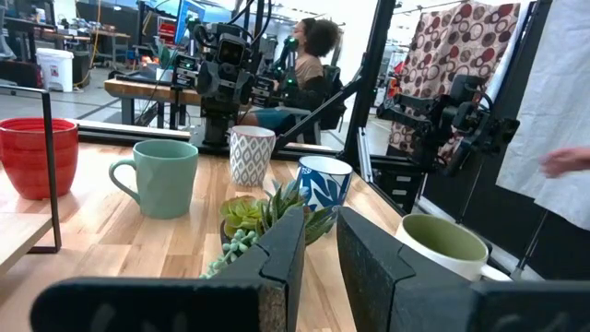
1. If the white mug at (441, 240) is towed to the right on screen, is it being pulled toward the teal mug at (162, 162)?
no
2. If the plant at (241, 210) is handed over to where the white mug at (441, 240) sits, which way does it travel in the image, left or right?
right
3. To blur out the teal mug at (162, 162) for privacy, which half of the image should I blur, right or left?
left
4. Would moving the gripper left in the camera's view bring it closer to the plant?
yes
5. After applying np.flipud to the image, which would appear lower, the white mug at (441, 240) or the teal mug at (162, 162)?
the teal mug
